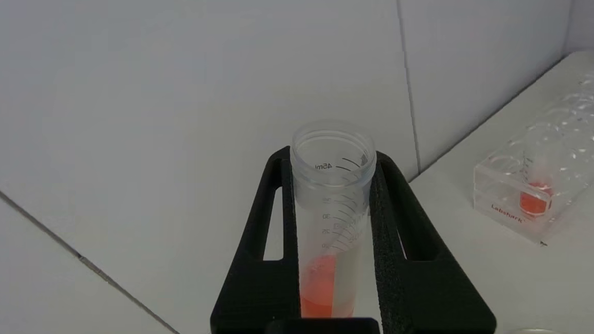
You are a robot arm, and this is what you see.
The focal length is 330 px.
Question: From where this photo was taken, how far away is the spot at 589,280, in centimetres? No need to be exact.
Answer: Depth: 33 centimetres.

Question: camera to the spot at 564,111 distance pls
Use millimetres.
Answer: Roughly 411 millimetres from the viewpoint.

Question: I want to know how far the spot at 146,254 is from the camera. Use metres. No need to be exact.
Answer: Somewhere near 0.32 metres.

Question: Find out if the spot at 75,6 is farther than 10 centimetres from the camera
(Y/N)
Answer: Y

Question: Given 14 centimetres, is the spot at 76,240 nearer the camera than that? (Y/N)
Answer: N

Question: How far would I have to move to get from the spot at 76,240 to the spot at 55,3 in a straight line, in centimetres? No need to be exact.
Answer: I'd say 18 centimetres.

